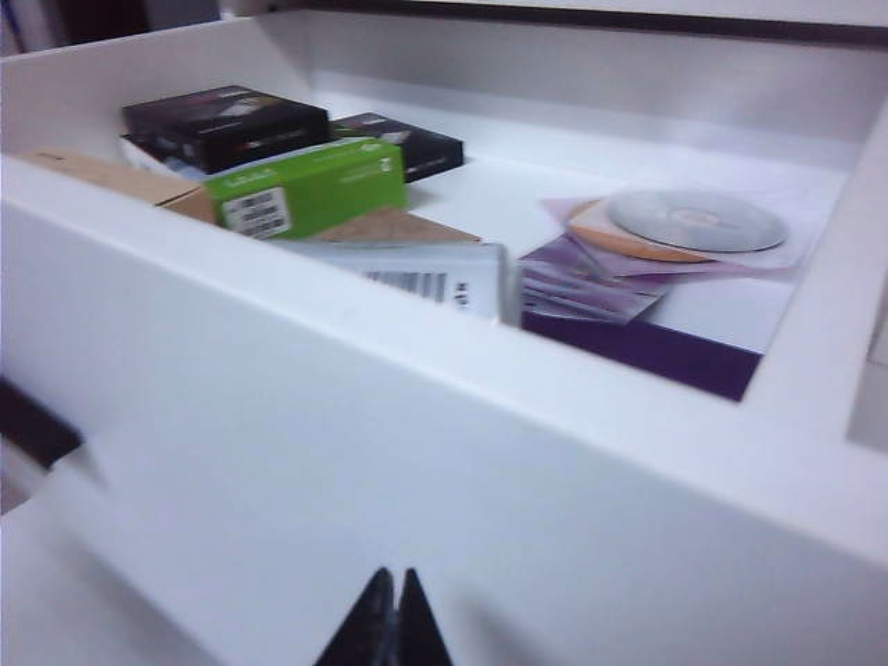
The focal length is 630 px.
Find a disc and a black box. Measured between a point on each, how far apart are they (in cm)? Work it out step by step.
Disc: pixel (694, 221), depth ≈ 43.8 cm
Black box: pixel (224, 125), depth ≈ 43.3 cm
Difference in the image plane ≈ 33.0 cm
Depth difference = 43.8 - 43.3 = 0.5 cm
Straight-line distance = √(difference in the image plane² + depth difference²) = √(33.0² + 0.5²) = 33.0 cm
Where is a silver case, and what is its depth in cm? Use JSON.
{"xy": [423, 271], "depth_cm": 21.9}
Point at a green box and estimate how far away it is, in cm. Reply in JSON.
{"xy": [308, 185], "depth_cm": 42.3}
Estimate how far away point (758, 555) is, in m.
0.08
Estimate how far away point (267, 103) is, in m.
0.48
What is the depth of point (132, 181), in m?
0.35
